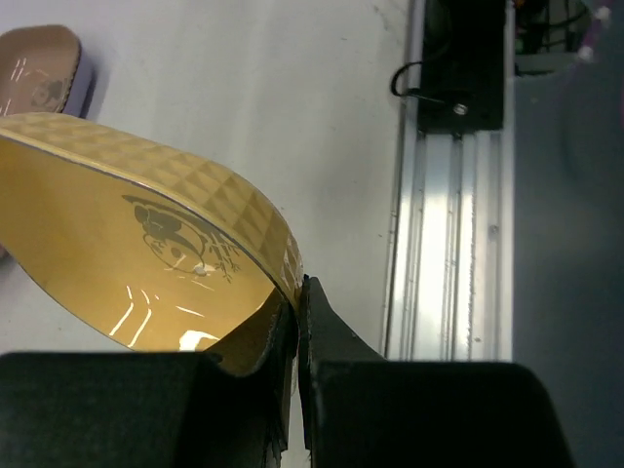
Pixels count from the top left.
Which of the point at column 525, row 40 and the plate at column 127, row 263 is the camera farther from? Answer in JSON.
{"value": "point at column 525, row 40"}
How far is the point at column 186, row 258 from where the picture was taken, in centimeters? Answer in JSON.
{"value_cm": 18.0}
Distance from camera to the point at column 525, row 224: does it exceed 10 cm? Answer in JSON.
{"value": true}
I'm trying to tell which is farther from the camera, the point at column 570, row 175 or the point at column 138, row 224. Answer in JSON.
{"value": "point at column 570, row 175"}
